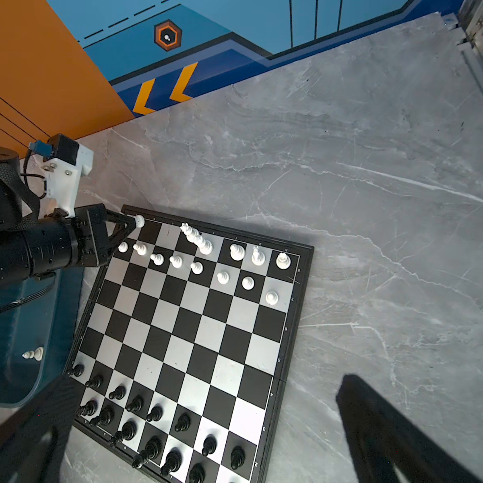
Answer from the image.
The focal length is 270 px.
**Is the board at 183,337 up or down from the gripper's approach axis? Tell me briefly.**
Shift down.

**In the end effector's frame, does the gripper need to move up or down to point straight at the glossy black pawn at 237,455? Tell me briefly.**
The gripper should go down.

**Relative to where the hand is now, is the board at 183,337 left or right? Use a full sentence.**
In the photo, the board at 183,337 is found to the left of the gripper.

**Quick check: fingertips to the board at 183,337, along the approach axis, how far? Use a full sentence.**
The axial distance from the jaws to the board at 183,337 is 21.1 cm.

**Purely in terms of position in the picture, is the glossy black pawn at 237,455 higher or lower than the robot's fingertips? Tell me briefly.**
The glossy black pawn at 237,455 is lower in the picture.

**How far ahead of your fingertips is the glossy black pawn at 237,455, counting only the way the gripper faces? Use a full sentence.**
In the gripper's forward direction, the gap from the tips to the glossy black pawn at 237,455 measures 10.7 cm.

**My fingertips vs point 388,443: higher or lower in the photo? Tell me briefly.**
In the photo, the fingertips appear higher than point 388,443.

